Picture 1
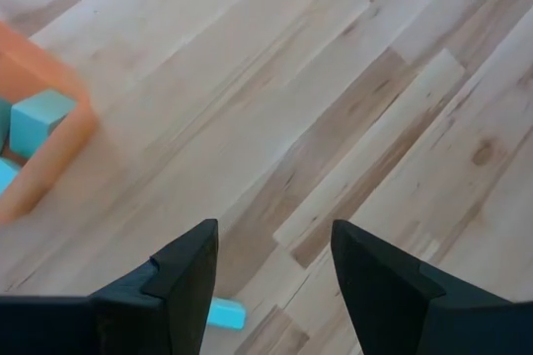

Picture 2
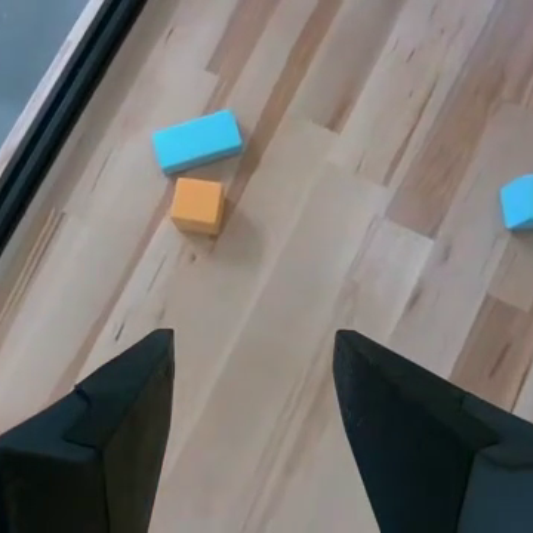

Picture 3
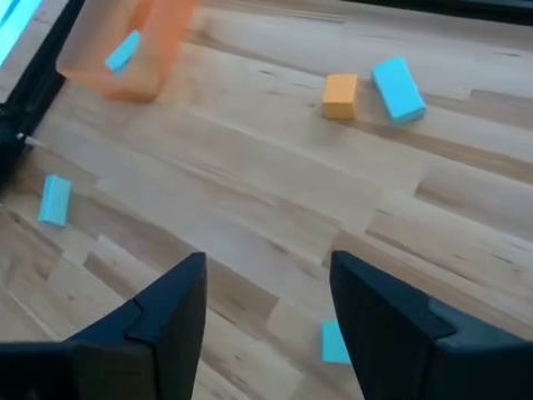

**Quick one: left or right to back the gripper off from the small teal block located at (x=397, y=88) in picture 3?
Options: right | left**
left

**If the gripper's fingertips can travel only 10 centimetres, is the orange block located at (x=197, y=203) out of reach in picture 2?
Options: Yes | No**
Yes

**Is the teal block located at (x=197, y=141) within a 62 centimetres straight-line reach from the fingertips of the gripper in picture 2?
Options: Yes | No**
Yes

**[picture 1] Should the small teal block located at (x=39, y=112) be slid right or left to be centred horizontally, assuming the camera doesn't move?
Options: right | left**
right

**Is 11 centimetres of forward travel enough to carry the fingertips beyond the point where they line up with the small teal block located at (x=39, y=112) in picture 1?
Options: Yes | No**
No

